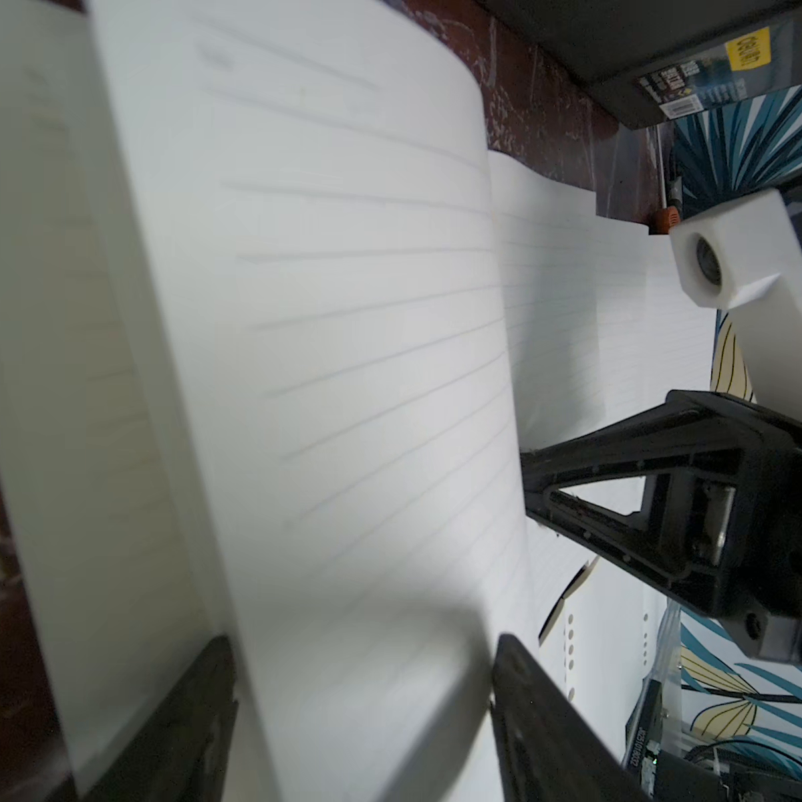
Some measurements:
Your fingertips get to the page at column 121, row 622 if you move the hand 44 millimetres to the left, 16 millimetres up and 6 millimetres back.
